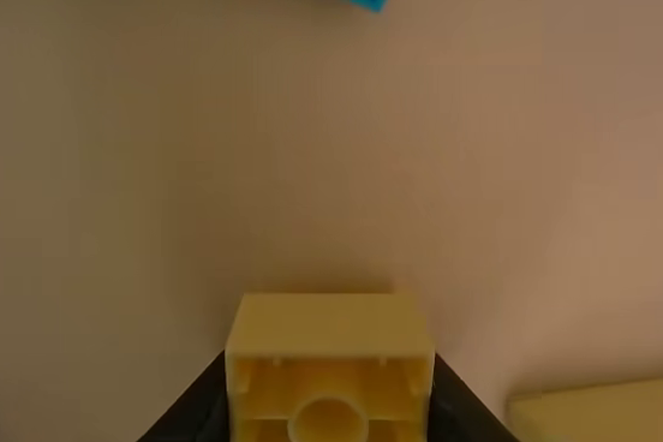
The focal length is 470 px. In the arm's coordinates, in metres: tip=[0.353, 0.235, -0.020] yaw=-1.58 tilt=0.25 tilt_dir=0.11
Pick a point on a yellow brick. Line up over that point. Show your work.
Yellow brick: pixel (329, 326)
Spot straight below the gripper: (323, 374)
Offset right in the image: about 0.002 m
Offset up in the image: about 0.017 m
Image right, in the arm's axes = (cos(yaw), sin(yaw)) = (cos(-1.58), sin(-1.58)) = (-0.009, -1.000)
Image up, in the arm's axes = (-sin(yaw), cos(yaw)) = (1.000, -0.009)
Move = offset right * image right + offset up * image up = 0.002 * (-0.009, -1.000) + 0.017 * (1.000, -0.009) = (0.017, -0.002) m
Goal = tip + move = (0.353, 0.235) + (0.017, -0.002) = (0.370, 0.233) m
Length of the move = sqrt(0.017^2 + (-0.002)^2) = 0.017 m
Already lined up (within 0.02 m)? 0.017 < 0.02, so yes
